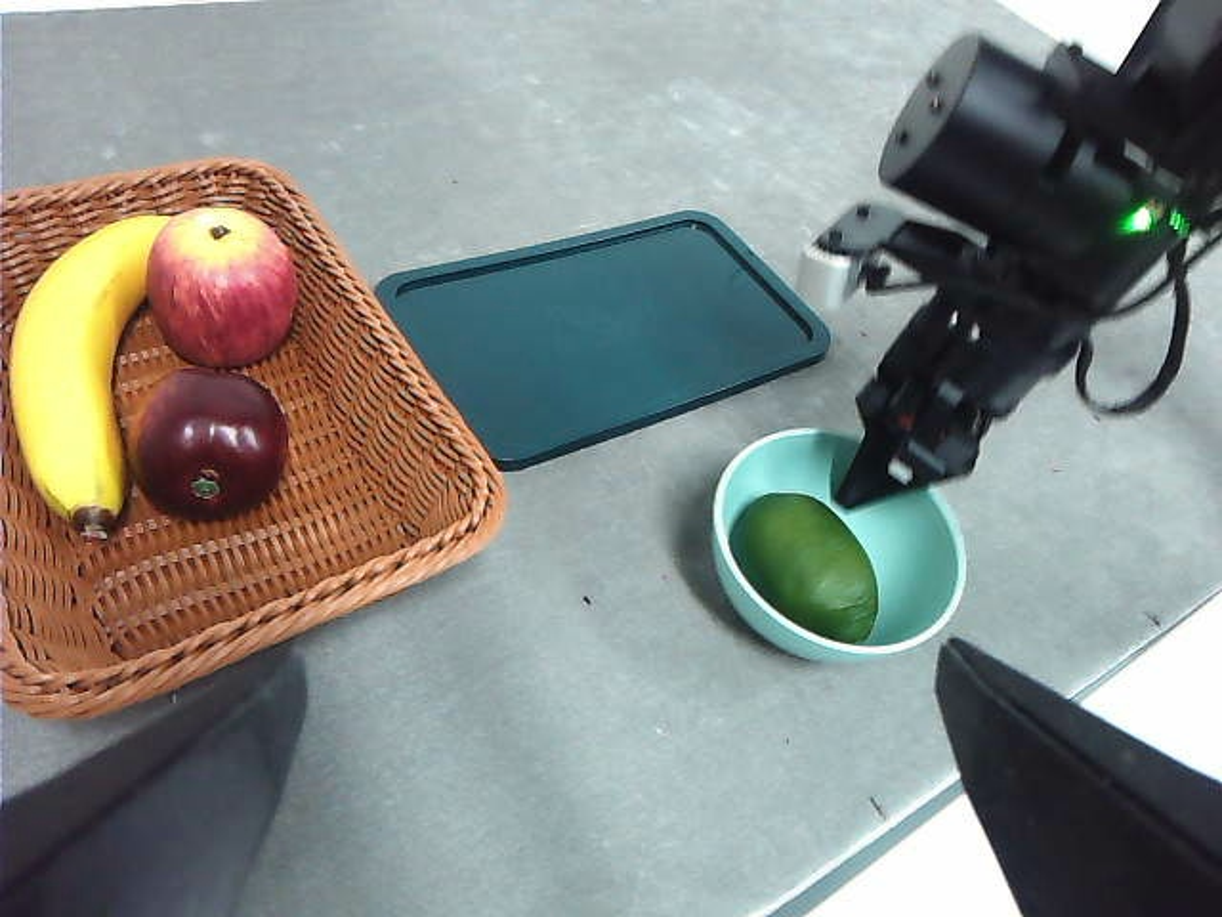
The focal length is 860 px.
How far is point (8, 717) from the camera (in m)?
0.34
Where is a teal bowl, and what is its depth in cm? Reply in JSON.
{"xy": [936, 572], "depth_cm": 41.5}
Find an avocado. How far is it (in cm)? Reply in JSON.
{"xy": [804, 566], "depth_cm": 40.2}
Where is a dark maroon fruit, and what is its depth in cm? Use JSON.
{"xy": [205, 442], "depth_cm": 36.5}
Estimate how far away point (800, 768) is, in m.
0.39
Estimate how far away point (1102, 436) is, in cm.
57.8
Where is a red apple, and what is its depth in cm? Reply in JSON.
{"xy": [224, 285], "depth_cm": 41.6}
